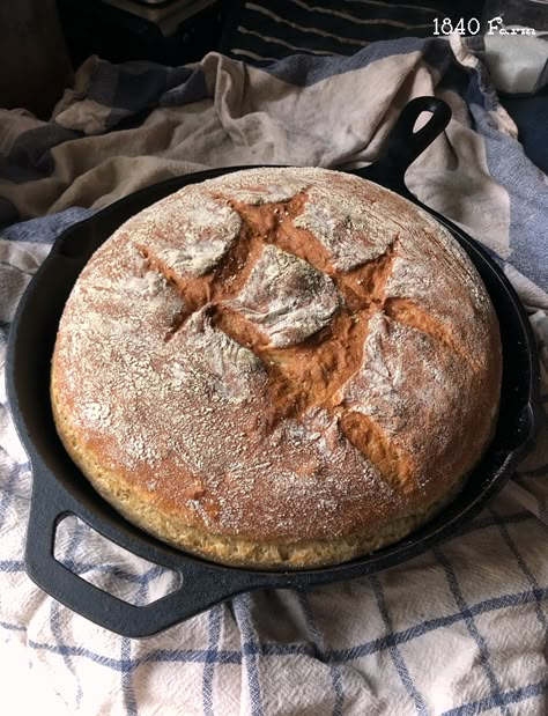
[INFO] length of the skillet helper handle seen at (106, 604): 126 millimetres
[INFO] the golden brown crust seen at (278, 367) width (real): 256 millimetres
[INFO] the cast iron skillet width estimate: 306 millimetres
